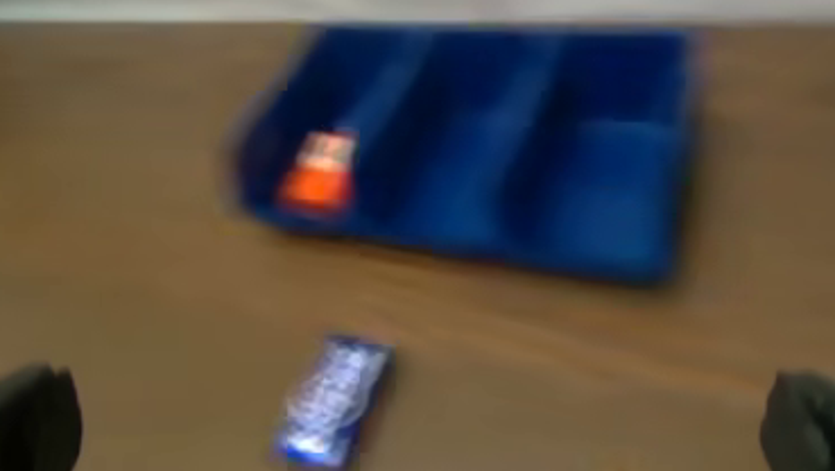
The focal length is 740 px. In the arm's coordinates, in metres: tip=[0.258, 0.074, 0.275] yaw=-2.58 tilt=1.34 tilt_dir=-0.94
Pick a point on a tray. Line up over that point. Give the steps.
Tray: at (614, 238)
Where the gripper would land: below the picture
Offset right in the picture ≈ 0.041 m
Offset up in the picture ≈ 0.254 m
Picture right, in the arm's axes = (cos(yaw), sin(yaw)) = (cos(-2.58), sin(-2.58)) = (-0.846, -0.533)
Picture up, in the arm's axes = (-sin(yaw), cos(yaw)) = (0.533, -0.846)
Move = offset right × picture right + offset up × picture up = 0.041 × (-0.846, -0.533) + 0.254 × (0.533, -0.846) = (0.101, -0.237) m
Goal = tip + move = (0.258, 0.074) + (0.101, -0.237) = (0.359, -0.163) m
Distance to move = √(0.101² + (-0.237)²) = 0.258 m
Already lined up (within 0.02 m)? 0.258 ≥ 0.02, so no
